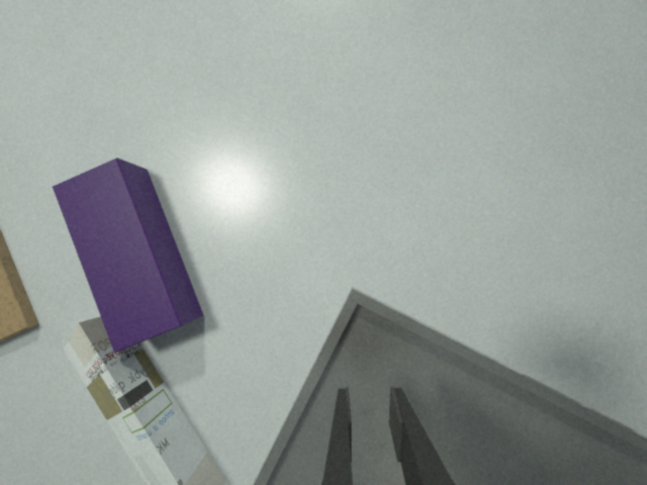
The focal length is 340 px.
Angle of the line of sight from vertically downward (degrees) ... 4 deg
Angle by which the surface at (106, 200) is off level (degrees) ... 0 deg
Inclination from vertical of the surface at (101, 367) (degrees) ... 56 deg
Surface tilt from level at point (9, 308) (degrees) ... 0 deg
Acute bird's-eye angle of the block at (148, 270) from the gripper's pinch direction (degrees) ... 69 deg
